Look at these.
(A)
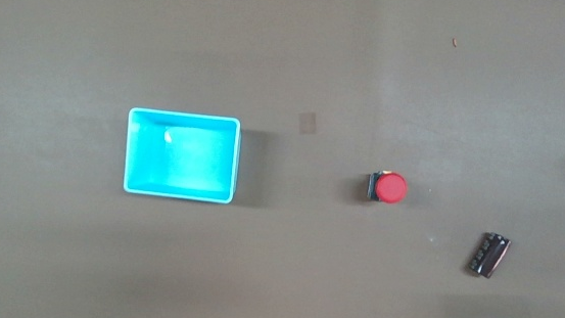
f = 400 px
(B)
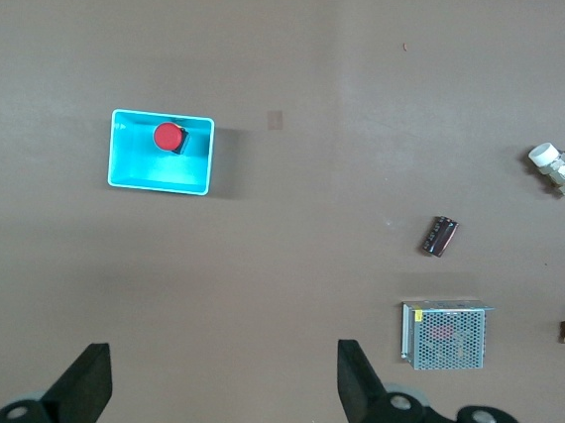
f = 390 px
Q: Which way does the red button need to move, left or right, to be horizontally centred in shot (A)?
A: Left.
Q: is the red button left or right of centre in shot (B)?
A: Left.
